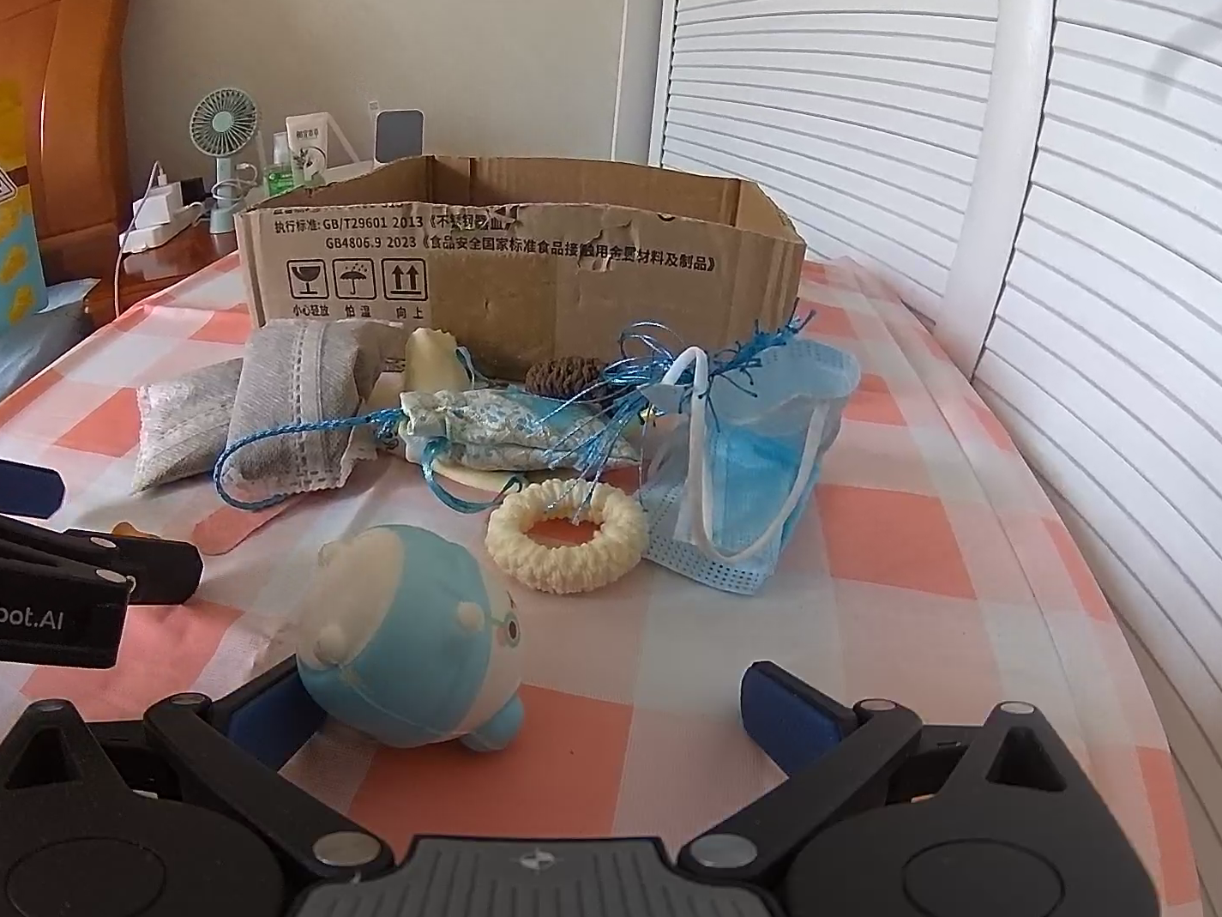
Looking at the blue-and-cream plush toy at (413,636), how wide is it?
0.042 meters.
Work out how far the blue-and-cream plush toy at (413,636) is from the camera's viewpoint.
0.104 meters.
